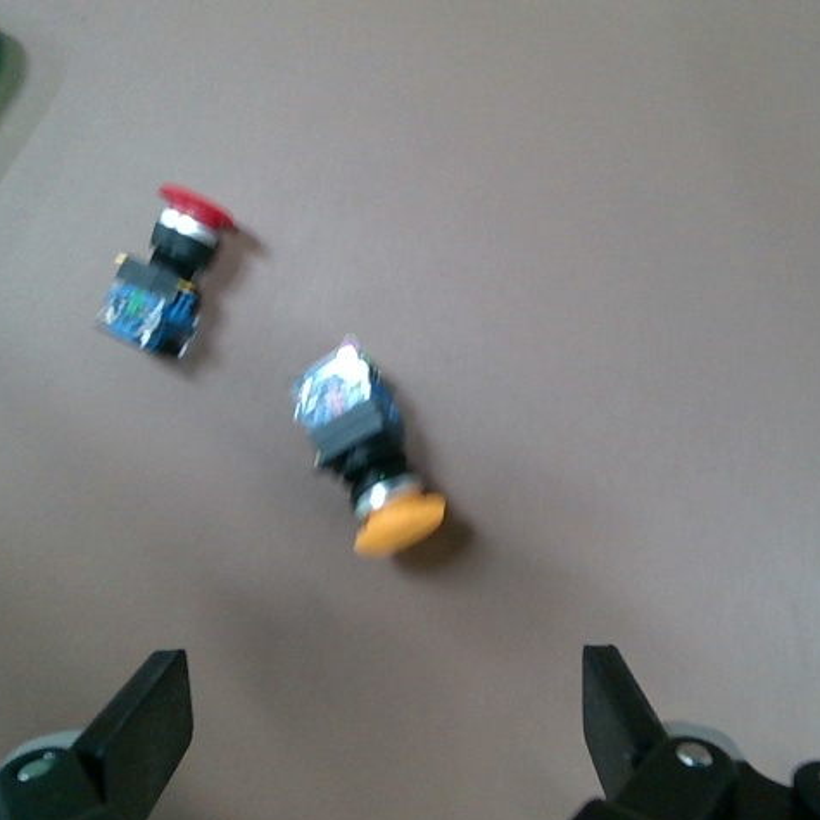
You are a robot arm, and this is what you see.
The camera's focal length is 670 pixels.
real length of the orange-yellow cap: 4 cm
